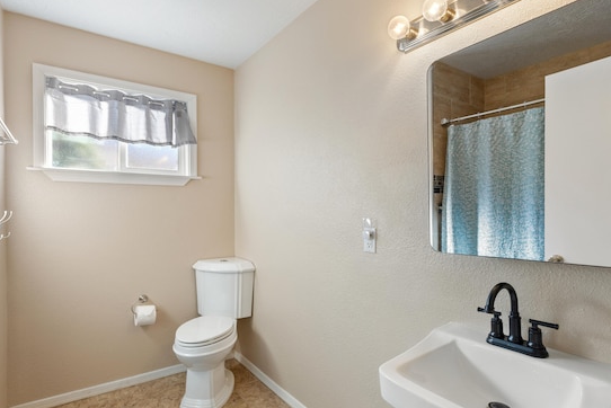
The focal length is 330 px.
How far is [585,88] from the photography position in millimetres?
1001

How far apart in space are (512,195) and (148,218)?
2.25 metres

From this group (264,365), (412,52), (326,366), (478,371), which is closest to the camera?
(478,371)

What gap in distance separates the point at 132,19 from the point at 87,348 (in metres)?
2.21

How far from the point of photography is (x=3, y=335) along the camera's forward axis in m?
1.85

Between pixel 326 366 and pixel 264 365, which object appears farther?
pixel 264 365

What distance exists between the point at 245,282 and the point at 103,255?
1018 mm

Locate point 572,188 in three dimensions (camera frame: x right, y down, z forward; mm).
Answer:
(774, -42, 1010)

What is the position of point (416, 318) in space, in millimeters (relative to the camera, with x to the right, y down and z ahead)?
(472, 491, 1423)

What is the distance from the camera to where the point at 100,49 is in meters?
2.26

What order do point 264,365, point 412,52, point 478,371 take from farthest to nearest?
point 264,365 > point 412,52 > point 478,371

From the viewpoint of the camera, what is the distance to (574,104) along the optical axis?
39.9 inches

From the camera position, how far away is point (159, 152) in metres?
2.52

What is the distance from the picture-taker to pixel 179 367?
251 centimetres

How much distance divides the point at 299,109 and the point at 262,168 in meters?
0.57

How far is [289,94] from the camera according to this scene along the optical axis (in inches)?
85.6

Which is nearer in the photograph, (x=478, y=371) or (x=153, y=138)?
(x=478, y=371)

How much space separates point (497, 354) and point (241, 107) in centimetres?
237

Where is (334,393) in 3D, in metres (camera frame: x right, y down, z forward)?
(0.16, 1.06, 1.81)

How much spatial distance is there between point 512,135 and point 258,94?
1.81 meters

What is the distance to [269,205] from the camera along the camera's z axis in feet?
7.79

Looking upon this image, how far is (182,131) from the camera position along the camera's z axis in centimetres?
251
